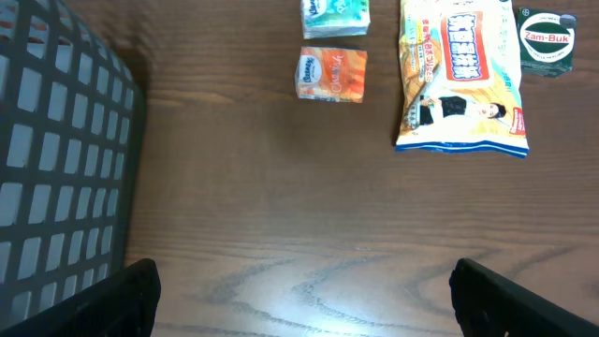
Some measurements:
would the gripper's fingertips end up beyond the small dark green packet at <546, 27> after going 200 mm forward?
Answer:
No.
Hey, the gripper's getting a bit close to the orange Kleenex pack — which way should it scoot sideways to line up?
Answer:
Right.
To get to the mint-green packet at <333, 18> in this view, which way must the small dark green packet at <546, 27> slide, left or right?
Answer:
Left.
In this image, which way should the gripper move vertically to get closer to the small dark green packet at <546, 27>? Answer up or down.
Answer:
Up.
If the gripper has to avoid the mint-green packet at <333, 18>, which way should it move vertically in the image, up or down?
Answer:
Down.
